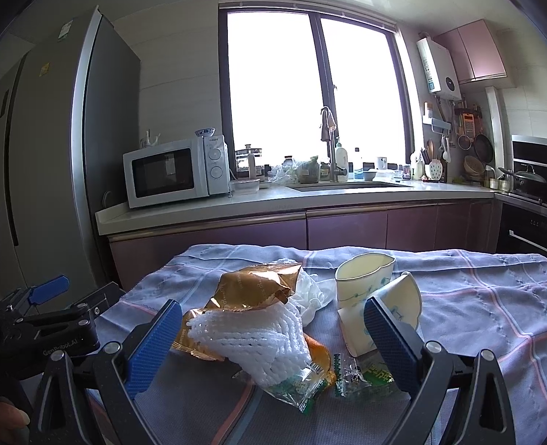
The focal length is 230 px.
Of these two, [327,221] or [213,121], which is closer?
[327,221]

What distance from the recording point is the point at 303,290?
0.28 meters

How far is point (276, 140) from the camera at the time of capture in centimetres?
137.7

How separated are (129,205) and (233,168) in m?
0.60

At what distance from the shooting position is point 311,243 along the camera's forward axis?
2.545 ft

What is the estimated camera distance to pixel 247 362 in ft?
0.46

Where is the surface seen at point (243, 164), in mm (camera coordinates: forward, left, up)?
(1160, 157, 307)

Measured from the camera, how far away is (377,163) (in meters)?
1.36

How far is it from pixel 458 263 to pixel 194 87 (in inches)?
56.32

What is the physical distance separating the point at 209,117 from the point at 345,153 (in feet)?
2.73

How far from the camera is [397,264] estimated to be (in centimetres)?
36.2

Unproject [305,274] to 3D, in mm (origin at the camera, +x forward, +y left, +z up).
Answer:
(350, -52, -83)

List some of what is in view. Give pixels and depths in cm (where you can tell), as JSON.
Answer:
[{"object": "white foam net", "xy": [270, 337]}, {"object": "gold wrapper", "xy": [259, 287], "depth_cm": 19.0}]

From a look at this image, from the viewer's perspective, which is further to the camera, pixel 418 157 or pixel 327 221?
pixel 418 157

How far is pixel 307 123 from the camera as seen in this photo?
4.527ft

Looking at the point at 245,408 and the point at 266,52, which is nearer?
the point at 245,408

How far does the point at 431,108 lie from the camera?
1.26 meters

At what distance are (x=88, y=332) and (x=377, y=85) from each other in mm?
1990
